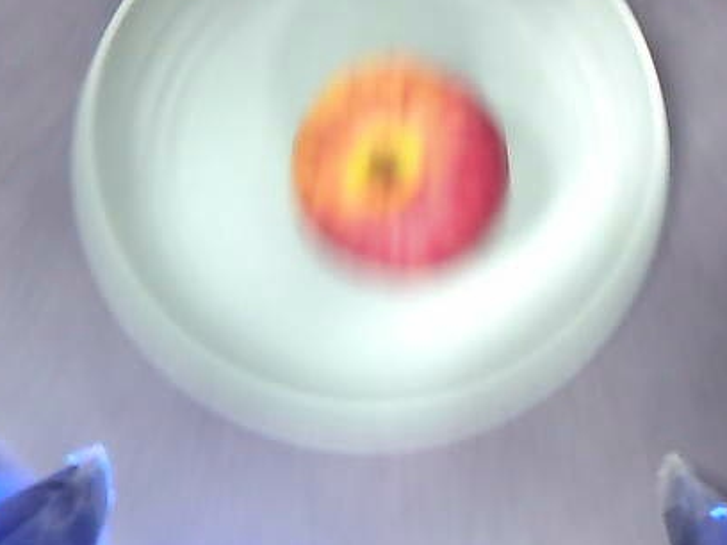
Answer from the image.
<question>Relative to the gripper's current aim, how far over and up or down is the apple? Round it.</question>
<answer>right by 0 centimetres / up by 4 centimetres</answer>
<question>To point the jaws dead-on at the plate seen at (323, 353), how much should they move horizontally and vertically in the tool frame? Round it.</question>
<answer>left by 2 centimetres / down by 4 centimetres</answer>
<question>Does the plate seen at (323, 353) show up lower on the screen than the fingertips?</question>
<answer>no</answer>
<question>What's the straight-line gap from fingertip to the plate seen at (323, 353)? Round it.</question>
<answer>16 centimetres</answer>
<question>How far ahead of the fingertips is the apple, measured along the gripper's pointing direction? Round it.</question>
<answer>12 centimetres</answer>
